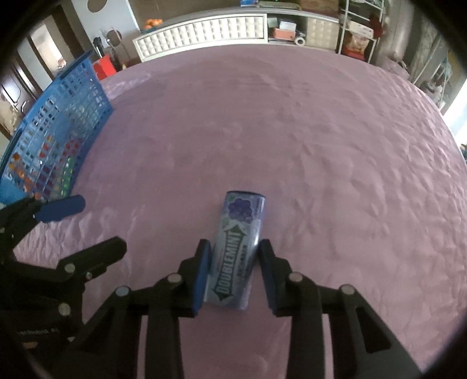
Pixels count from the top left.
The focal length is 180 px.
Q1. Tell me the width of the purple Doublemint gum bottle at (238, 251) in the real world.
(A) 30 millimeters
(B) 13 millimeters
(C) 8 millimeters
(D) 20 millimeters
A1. A

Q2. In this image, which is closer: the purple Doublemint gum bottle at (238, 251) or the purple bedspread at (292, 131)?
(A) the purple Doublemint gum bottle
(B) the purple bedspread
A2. A

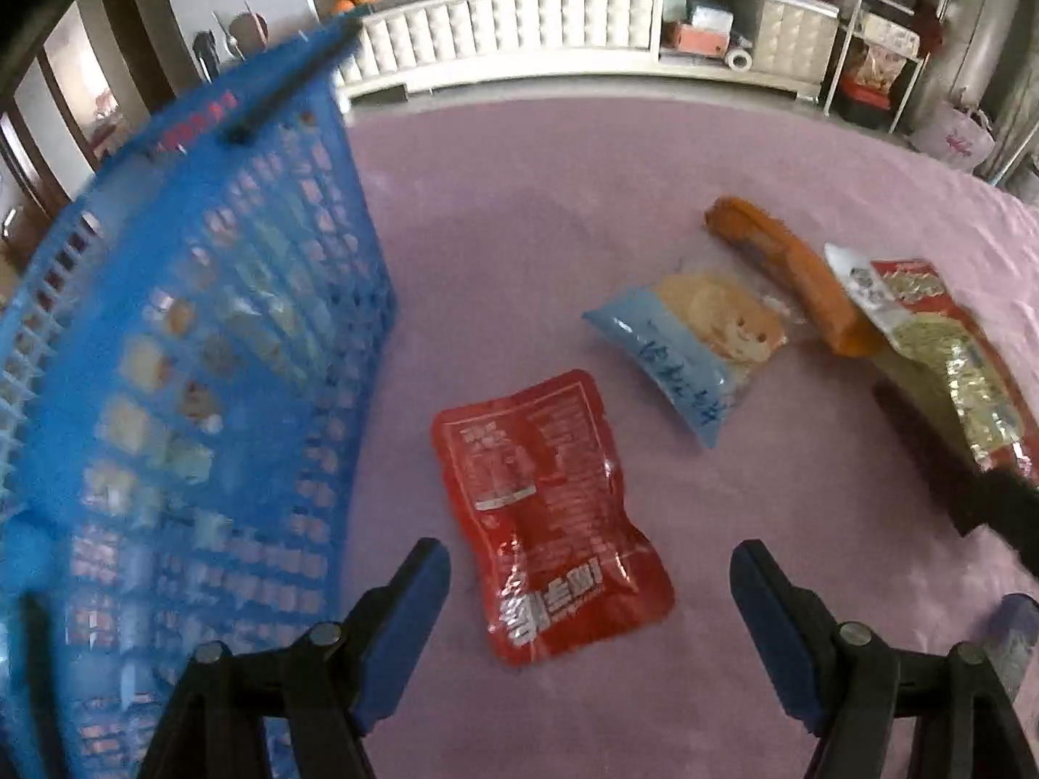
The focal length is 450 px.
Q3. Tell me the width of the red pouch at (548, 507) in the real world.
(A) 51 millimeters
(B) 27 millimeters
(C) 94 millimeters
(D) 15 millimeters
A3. A

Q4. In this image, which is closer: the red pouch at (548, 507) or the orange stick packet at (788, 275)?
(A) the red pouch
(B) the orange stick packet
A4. A

